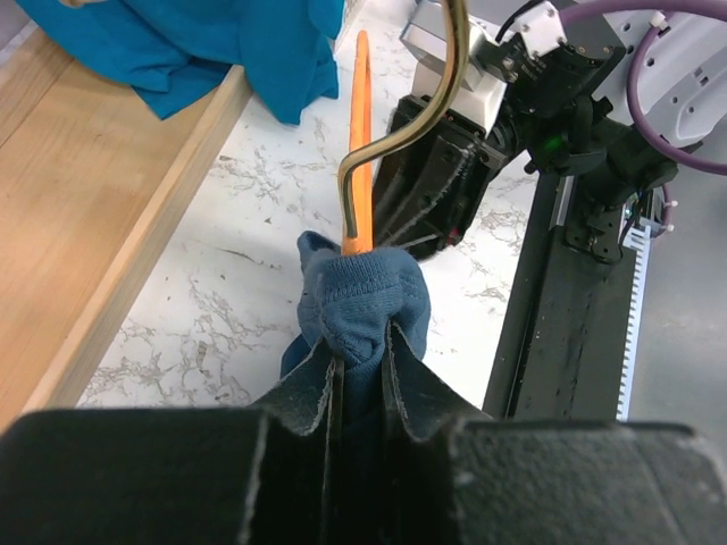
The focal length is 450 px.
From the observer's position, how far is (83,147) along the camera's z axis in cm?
51.9

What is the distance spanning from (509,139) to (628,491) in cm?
32.3

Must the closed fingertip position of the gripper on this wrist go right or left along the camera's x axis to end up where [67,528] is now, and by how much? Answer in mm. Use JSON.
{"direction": "left", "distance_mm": 19}

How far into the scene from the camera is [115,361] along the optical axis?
0.445 metres

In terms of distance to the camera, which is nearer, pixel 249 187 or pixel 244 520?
pixel 244 520

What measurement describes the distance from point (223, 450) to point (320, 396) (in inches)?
2.00

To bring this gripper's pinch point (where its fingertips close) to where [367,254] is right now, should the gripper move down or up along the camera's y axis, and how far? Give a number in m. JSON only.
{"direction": "up", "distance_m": 0.023}

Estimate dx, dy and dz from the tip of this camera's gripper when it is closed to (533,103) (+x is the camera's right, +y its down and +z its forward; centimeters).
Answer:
(11.3, -13.5, 15.3)

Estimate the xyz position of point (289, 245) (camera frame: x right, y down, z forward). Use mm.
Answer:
(-93, -33, 517)

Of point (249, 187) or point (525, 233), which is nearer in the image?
point (249, 187)

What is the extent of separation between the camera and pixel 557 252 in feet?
1.846

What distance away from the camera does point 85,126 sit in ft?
1.733

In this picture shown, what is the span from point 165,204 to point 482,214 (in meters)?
0.373

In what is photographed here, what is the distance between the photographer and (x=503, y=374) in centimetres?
50.5

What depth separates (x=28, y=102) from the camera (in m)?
0.518

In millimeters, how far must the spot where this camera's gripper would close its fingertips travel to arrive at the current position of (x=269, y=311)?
354

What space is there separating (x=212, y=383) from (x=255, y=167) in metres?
0.261

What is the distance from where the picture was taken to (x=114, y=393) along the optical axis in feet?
1.426

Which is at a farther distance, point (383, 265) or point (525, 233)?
point (525, 233)

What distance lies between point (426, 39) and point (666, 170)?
0.378 meters

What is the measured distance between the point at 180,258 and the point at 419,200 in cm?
32.1

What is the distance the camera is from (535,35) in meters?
0.256

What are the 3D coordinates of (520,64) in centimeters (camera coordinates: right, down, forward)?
(9.4, -13.1, 27.6)

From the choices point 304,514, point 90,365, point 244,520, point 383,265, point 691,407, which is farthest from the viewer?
point 691,407

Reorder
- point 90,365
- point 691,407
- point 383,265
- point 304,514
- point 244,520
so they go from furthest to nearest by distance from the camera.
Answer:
point 691,407
point 90,365
point 383,265
point 304,514
point 244,520

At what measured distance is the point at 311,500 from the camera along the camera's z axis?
0.205 ft

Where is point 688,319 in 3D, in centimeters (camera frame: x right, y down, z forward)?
(40.2, 5.8, 55.5)
